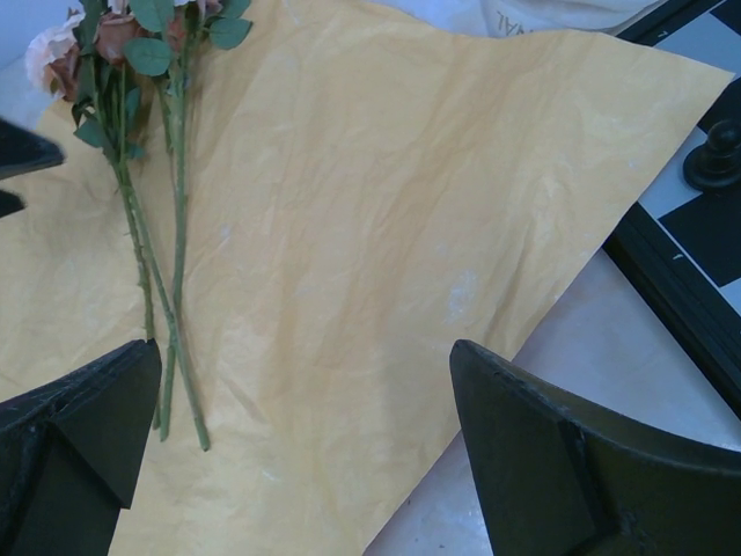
Question: Does the black-and-white checked board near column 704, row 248 appear on the left or right relative to the tool tip?
Answer: right

Question: Tell me if the tool tip is pointed at the paper near column 427, row 161 with no more than 2 in of miss.
Answer: no

Question: Could you tell me how far to the left or right the black pawn is from the fingers?
Answer: right: 6.2 in

Question: What is the forward (approach-axis) distance from the jaw tips to the black-and-white checked board?
Answer: 2.1 in

Question: Along the approach axis only, how far from the fingertips to the black pawn?
Answer: 3.0 in

